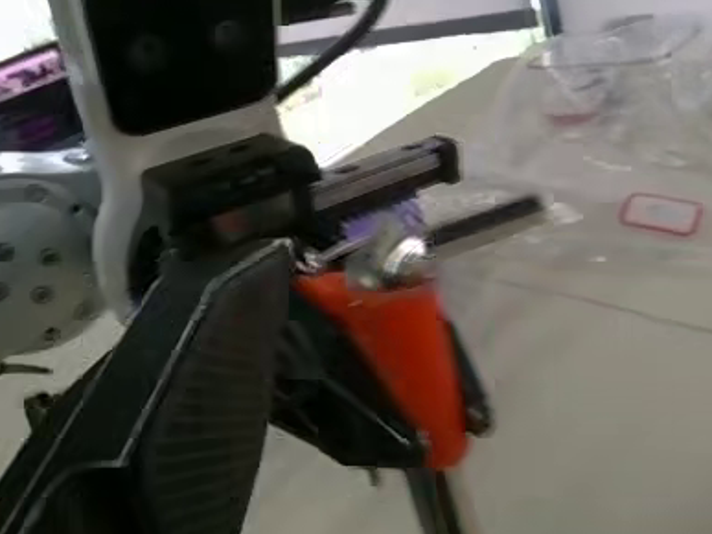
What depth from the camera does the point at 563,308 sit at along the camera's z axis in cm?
41.3

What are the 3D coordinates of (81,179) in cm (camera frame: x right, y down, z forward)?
(-8.2, -2.6, 22.6)

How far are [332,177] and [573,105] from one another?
1.566 feet

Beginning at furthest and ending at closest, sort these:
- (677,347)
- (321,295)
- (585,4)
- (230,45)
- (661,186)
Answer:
(585,4) → (661,186) → (677,347) → (230,45) → (321,295)

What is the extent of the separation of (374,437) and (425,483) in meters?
0.018

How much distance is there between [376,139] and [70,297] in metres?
0.621

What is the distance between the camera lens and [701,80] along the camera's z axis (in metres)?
0.535

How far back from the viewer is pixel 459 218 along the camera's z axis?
0.216 metres

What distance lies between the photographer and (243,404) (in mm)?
83

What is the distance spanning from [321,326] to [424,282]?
21mm

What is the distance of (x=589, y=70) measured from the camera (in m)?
0.615

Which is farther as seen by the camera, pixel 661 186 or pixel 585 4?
pixel 585 4

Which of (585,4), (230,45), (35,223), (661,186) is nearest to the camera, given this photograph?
(230,45)

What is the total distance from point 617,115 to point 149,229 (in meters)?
0.478

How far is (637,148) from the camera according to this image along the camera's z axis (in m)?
0.522

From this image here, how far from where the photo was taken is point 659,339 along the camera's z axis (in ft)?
1.179

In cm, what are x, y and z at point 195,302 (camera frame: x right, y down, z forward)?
(-1.6, 0.4, 7.8)

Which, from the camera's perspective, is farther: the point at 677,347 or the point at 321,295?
the point at 677,347

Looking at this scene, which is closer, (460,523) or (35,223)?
(460,523)

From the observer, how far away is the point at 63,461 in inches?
2.45

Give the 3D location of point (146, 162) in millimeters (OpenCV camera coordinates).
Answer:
(-49, -25, 177)

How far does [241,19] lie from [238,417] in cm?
10.8

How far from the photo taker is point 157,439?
66mm
